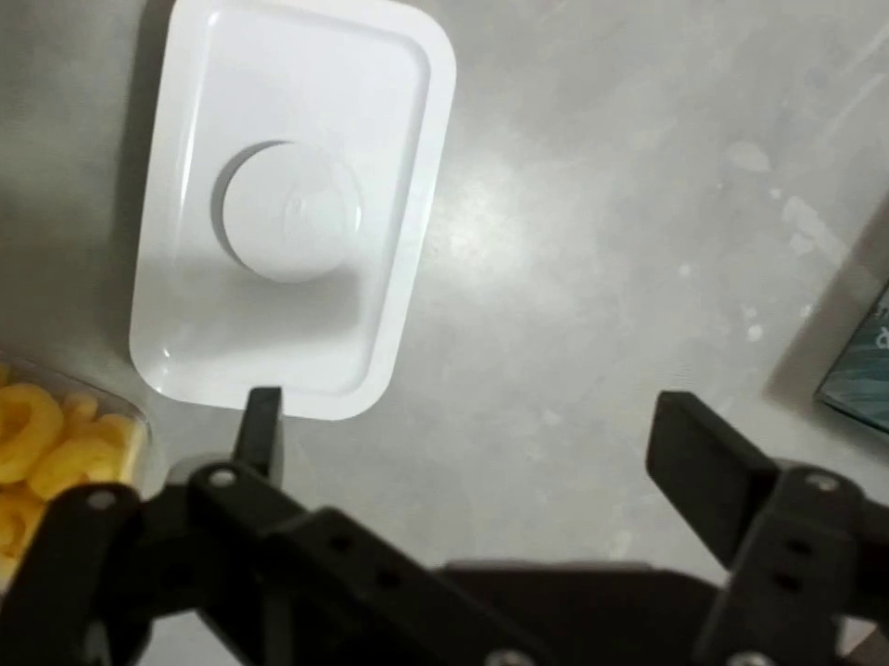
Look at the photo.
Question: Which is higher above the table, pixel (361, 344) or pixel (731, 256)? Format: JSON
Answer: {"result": "pixel (361, 344)"}

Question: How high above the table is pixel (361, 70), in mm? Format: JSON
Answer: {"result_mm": 31}

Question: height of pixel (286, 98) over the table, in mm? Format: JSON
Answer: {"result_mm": 30}

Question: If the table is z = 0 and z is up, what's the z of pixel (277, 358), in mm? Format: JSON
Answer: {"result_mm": 30}

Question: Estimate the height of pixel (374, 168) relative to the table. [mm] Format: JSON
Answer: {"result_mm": 33}

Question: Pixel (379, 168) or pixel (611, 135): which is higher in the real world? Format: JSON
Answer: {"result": "pixel (379, 168)"}

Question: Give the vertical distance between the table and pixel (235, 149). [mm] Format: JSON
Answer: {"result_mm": 30}

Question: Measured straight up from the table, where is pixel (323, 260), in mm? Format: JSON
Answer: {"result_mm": 36}

